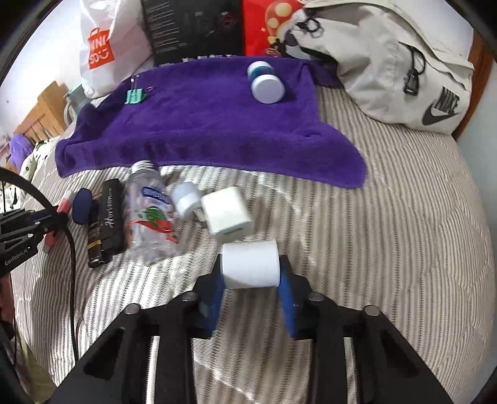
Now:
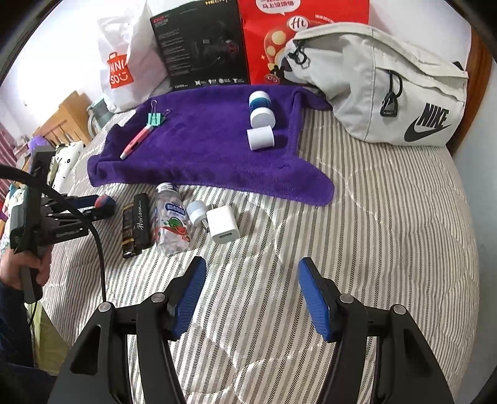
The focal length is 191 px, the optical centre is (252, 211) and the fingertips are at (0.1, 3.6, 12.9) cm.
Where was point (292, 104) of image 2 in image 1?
[299, 76]
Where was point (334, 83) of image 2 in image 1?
[351, 55]
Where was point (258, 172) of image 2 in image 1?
[277, 140]
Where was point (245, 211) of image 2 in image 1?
[256, 196]
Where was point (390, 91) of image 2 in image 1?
[412, 68]
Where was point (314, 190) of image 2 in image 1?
[348, 165]
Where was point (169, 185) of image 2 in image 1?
[147, 163]
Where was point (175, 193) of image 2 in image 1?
[155, 173]
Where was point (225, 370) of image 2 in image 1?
out of view
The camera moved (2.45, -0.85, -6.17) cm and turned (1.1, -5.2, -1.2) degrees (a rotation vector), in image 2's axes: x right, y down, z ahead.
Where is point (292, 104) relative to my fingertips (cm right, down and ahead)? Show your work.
In image 1: (299, 76)
Lens distortion: too large to triangulate
Depth ≈ 27.7 cm
Right of the camera ≈ 6.6 cm
Down from the camera ≈ -17.7 cm
Offset = (right, down, depth) - fingertips = (6.6, -17.7, 27.7) - (0.1, 3.6, 12.9) = (6.5, -21.3, 14.8) cm
Is that point where the fingertips would close? no
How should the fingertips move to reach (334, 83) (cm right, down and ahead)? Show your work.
In image 1: (351, 55)
Lens distortion: too large to triangulate
Depth ≈ 20.6 cm
Right of the camera ≈ 11.5 cm
Down from the camera ≈ -17.9 cm
Offset = (right, down, depth) - fingertips = (11.5, -17.9, 20.6) - (0.1, 3.6, 12.9) = (11.4, -21.5, 7.7) cm
Is that point where the fingertips would close? no
